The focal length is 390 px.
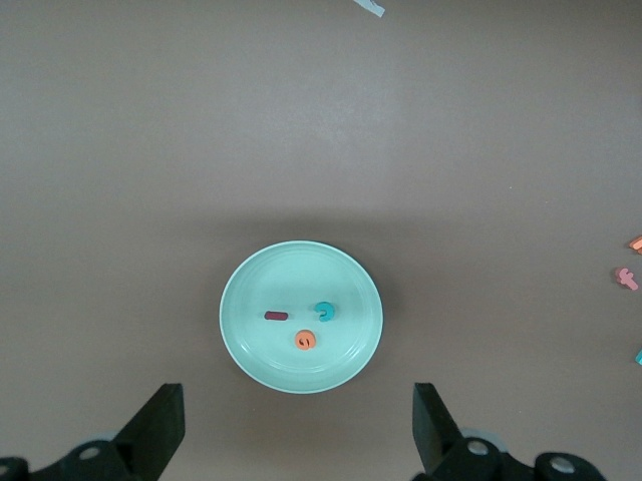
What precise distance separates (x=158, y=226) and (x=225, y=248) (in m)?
0.084

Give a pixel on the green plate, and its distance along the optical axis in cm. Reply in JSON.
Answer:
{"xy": [301, 271], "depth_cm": 47.9}

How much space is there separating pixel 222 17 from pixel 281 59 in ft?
0.256

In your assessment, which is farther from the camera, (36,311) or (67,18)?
(36,311)

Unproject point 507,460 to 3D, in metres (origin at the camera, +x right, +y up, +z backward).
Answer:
(0.049, -0.057, -0.102)

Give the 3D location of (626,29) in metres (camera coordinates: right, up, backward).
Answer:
(0.332, 0.237, -0.426)

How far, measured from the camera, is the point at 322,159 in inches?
17.97

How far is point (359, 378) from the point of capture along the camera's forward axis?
51.4 cm

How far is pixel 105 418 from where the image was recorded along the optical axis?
529 mm

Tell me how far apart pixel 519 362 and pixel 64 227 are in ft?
1.978

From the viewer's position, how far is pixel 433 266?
0.482 meters

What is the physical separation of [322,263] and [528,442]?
0.383 meters

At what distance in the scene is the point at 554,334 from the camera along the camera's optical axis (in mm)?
499

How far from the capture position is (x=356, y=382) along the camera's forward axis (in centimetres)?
51.5

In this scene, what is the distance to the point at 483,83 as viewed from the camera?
0.438m

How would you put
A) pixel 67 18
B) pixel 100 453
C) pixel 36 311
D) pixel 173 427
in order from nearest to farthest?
pixel 100 453
pixel 173 427
pixel 67 18
pixel 36 311

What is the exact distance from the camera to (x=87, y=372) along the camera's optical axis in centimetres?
51.5

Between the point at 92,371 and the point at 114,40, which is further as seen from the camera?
the point at 92,371
